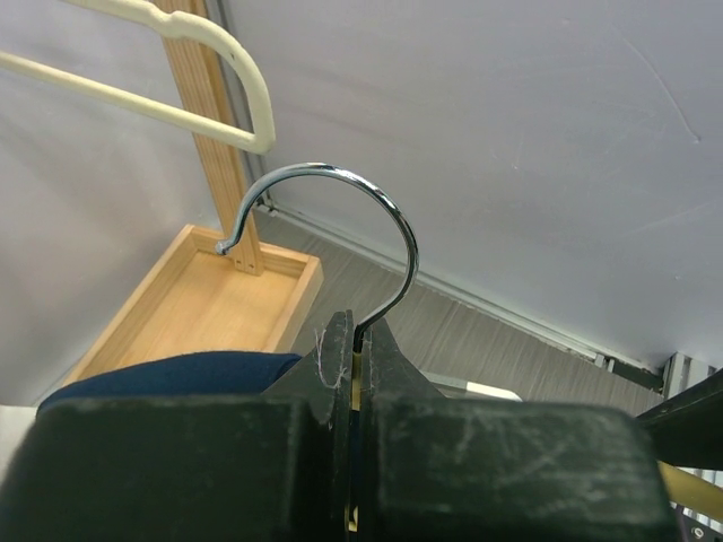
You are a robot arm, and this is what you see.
Q1. How far does the camera sit from the point at (384, 368)? [cm]
A1. ~9.5 centimeters.

Q2. Distance, the point at (649, 123) to the point at (105, 77)? [cm]
A2. ~59.6 centimeters.

Q3. If I drew a straight line from the point at (384, 368) to the point at (411, 297), how long would it be? [cm]
A3. ~59.1 centimeters.

Q4. what is distance between the point at (618, 188) and the point at (348, 307)
[cm]
A4. ~38.6 centimeters.

